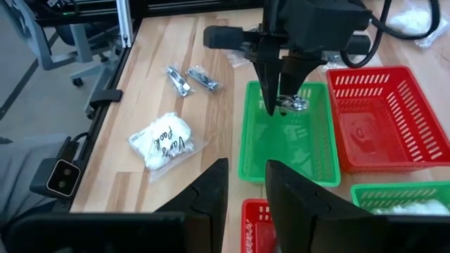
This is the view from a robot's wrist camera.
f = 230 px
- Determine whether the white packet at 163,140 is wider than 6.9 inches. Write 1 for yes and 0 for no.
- 0
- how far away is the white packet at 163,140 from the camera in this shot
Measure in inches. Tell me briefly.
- 13.4 inches or so.
